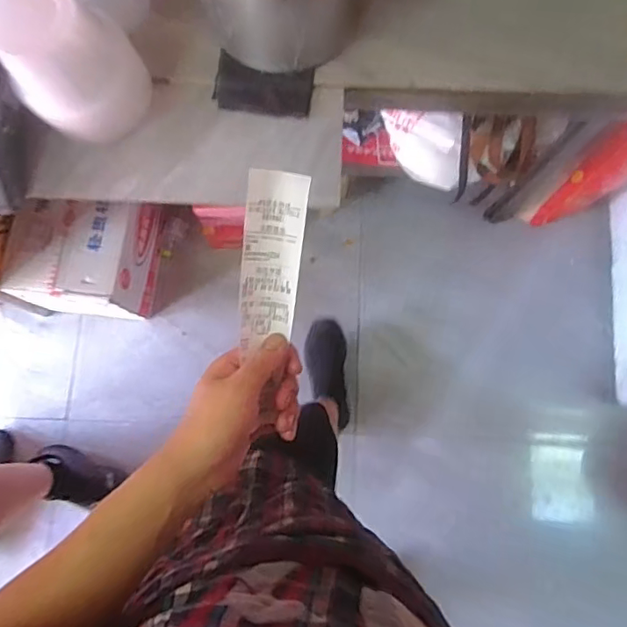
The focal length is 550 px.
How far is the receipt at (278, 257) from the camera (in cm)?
48.8
